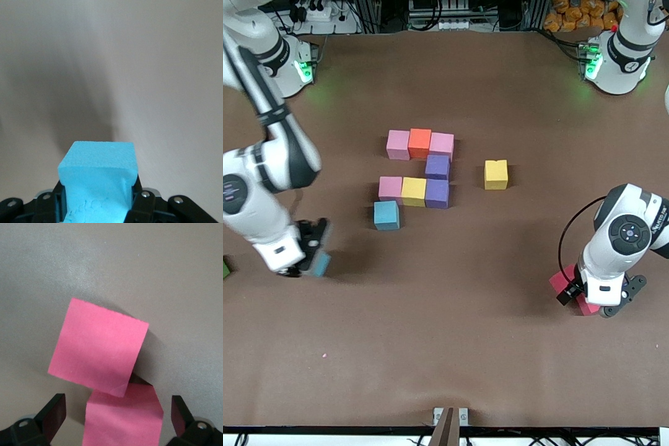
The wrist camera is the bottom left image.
Input: Estimate the distance between the fingertips and the red block at 124,420.
Output: about 3.0 centimetres
